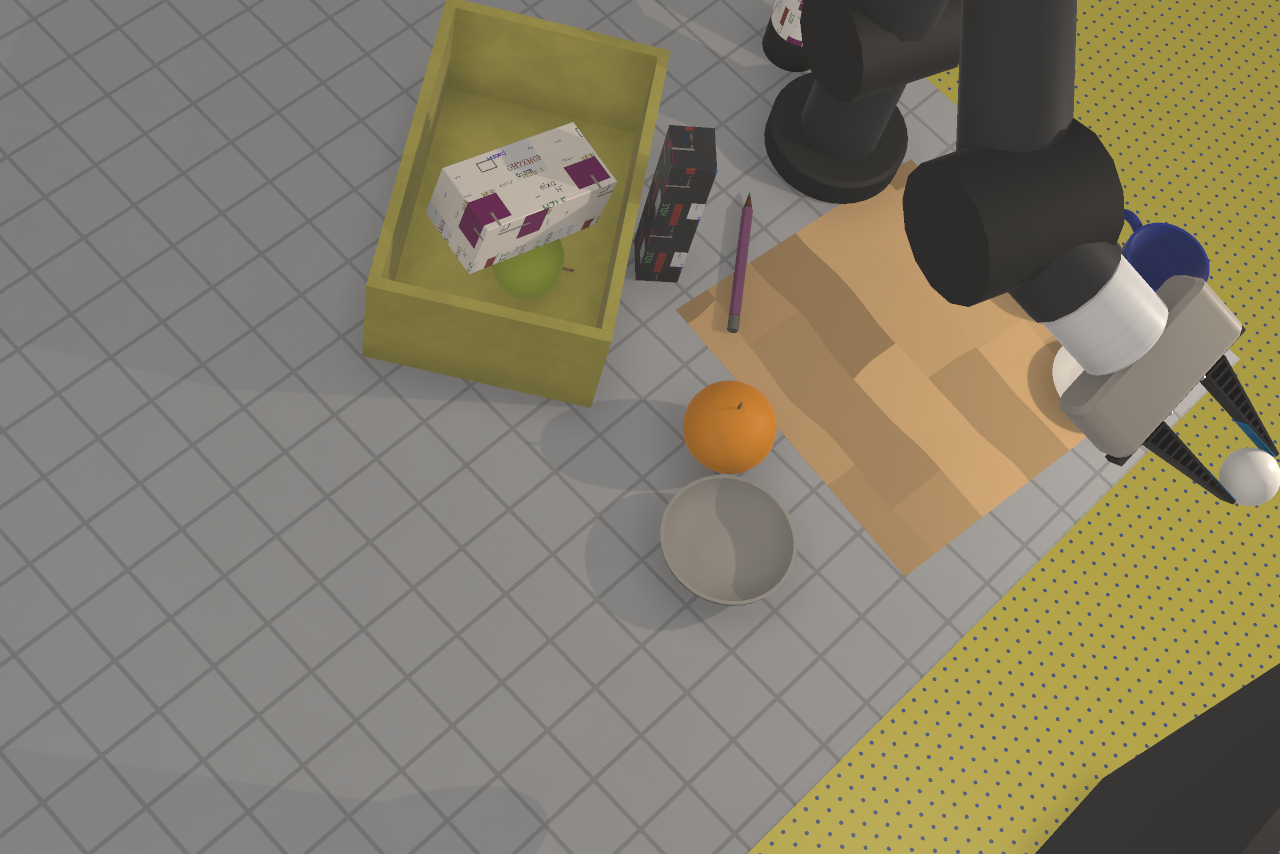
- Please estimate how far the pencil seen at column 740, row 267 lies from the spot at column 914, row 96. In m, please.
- About 0.28m
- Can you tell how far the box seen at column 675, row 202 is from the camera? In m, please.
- About 1.49m
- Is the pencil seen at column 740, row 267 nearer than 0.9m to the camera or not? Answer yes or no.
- No
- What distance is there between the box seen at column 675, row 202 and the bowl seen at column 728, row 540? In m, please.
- About 0.29m
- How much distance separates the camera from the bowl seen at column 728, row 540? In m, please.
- About 1.50m
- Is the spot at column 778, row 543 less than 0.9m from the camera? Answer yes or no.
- No
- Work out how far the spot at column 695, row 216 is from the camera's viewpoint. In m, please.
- About 1.51m
